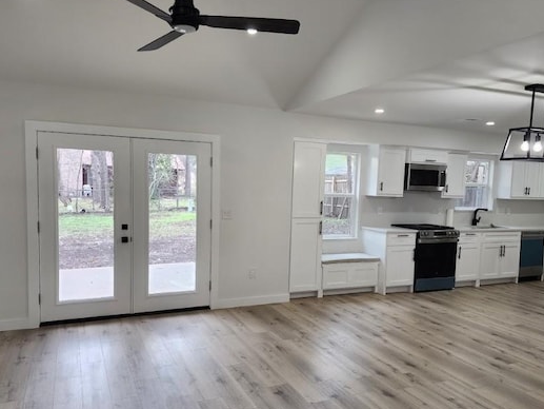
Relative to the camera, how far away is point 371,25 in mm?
3690

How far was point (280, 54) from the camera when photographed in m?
4.28

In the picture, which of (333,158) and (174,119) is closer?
(174,119)

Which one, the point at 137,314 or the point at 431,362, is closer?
the point at 431,362

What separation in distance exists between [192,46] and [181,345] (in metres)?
2.84

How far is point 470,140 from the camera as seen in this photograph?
22.2 feet

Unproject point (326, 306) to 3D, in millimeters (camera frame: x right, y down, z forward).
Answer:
(711, 1318, 5378)

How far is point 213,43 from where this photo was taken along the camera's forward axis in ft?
13.3

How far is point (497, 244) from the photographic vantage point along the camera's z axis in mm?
6664

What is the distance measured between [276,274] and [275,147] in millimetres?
1654

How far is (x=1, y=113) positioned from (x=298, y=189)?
11.0 feet

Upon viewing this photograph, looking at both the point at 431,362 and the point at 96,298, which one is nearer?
the point at 431,362

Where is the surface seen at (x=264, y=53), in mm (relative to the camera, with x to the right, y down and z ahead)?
(-72, -1521, 4252)

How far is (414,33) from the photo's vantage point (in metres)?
3.22

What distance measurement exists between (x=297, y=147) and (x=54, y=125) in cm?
279

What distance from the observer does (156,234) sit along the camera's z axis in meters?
4.83

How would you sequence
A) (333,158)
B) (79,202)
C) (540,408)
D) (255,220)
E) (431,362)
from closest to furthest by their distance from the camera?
(540,408) < (431,362) < (79,202) < (255,220) < (333,158)

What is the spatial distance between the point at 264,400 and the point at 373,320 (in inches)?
86.2

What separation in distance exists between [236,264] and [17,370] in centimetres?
250

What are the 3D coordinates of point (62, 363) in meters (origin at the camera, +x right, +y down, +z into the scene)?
(-1.75, 1.33, 3.55)

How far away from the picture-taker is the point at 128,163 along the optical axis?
466 centimetres

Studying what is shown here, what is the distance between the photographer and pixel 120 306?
15.5 feet

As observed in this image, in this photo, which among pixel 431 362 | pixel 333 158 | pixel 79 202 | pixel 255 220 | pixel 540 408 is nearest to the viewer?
pixel 540 408
